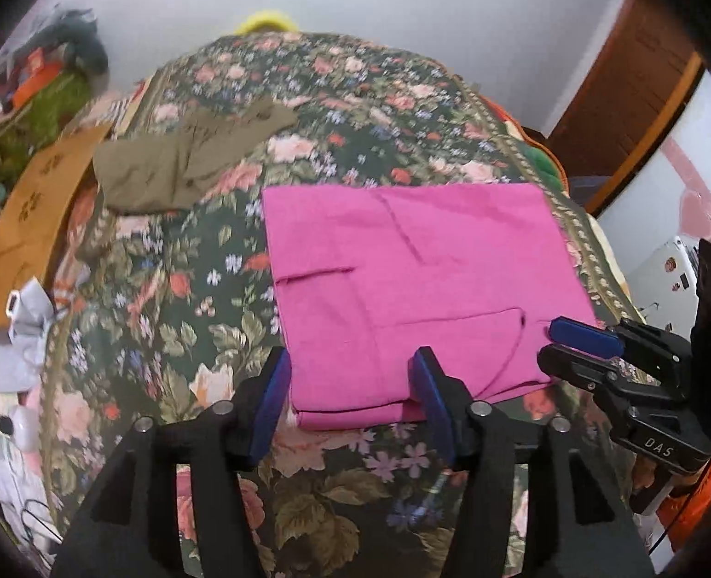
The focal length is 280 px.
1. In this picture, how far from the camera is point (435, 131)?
approx. 16.6 inches
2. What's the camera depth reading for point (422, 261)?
approx. 7.4 inches
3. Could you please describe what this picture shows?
A folded pink garment and a crumpled olive-brown cloth lie on a dark green floral-patterned surface, with black gripper jaws with blue pads in the foreground and another gripper at the right.
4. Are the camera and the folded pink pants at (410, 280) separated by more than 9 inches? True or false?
false
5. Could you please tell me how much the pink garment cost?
Sorry, the photo can't show that.
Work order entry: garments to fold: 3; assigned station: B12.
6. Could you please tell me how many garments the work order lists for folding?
The work order lists 3 garments for folding.
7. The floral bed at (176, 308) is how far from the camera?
approx. 6.4 inches
